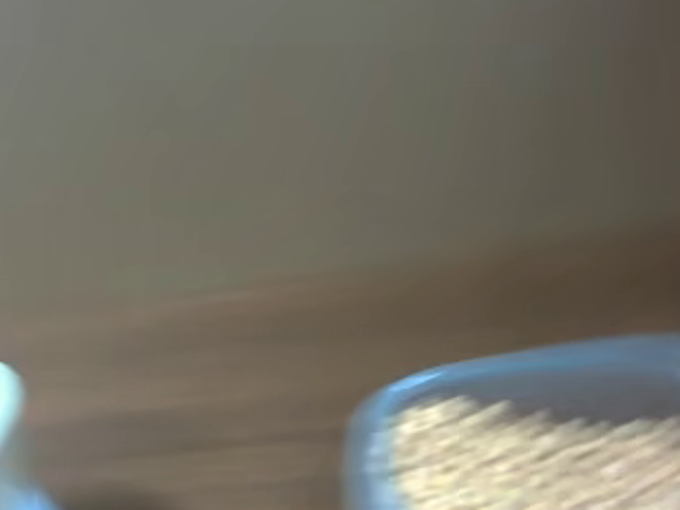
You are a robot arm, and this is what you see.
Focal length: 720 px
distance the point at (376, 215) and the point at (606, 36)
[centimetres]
21.6 centimetres.
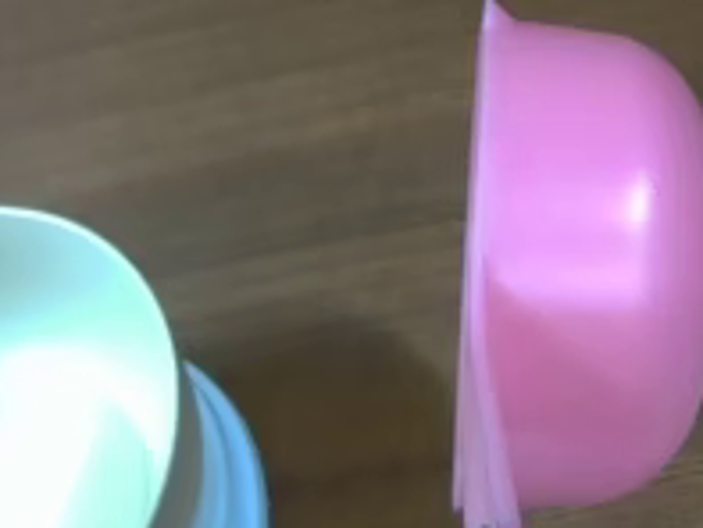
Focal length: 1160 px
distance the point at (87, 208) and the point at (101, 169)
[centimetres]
2.0 centimetres.
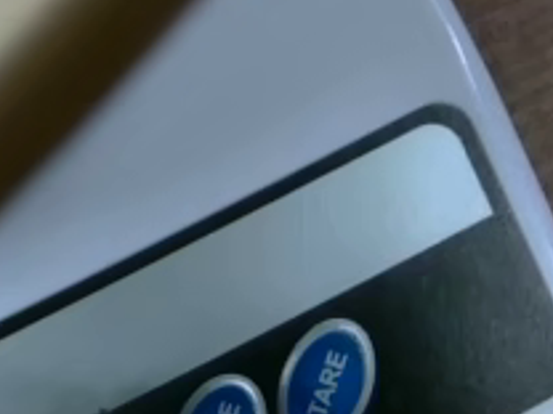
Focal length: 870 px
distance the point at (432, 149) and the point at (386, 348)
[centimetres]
2.4 centimetres.
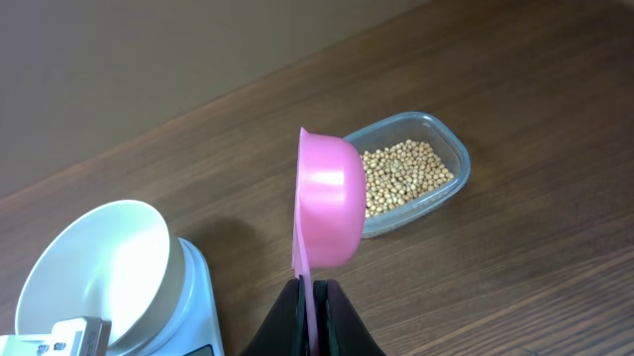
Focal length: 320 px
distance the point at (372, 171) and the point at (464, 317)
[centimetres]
17.5 centimetres.
